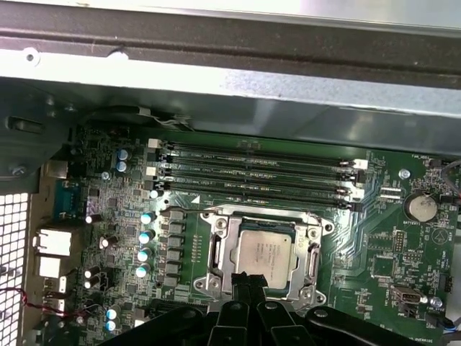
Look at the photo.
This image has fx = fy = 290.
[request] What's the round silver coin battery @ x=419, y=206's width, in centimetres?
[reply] Around 2.1cm
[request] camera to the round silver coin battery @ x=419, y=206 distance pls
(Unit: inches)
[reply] Around 8.2in
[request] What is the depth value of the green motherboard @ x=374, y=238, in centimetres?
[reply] Around 21.6cm
